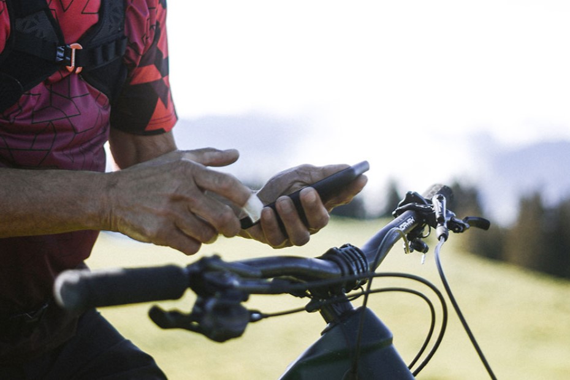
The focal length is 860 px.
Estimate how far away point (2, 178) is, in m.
1.00
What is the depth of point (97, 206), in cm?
96.3
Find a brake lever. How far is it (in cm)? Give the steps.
Position in the image: (208, 317)
Endpoints: (151, 319), (257, 317)
Size in the image = sqrt((257 - 151)**2 + (319 - 317)**2) = 106 px
True size ~ 9.0 cm
Depth = focal length * true size / size in the image = 860 * 9.0 / 106 = 73.0 cm
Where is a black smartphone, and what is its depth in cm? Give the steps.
Position in the image: (321, 188)
Endpoints: (241, 227), (369, 165)
Size in the image = sqrt((369 - 241)**2 + (227 - 165)**2) = 142 px
True size ~ 15.6 cm
Depth = focal length * true size / size in the image = 860 * 15.6 / 142 = 94.5 cm
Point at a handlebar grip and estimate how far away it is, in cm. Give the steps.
Position in the image: (118, 287)
Endpoints: (53, 292), (188, 281)
Size in the image = sqrt((188 - 53)**2 + (292 - 281)**2) = 135 px
True size ~ 11.1 cm
Depth = focal length * true size / size in the image = 860 * 11.1 / 135 = 70.7 cm
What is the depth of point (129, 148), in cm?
141.1
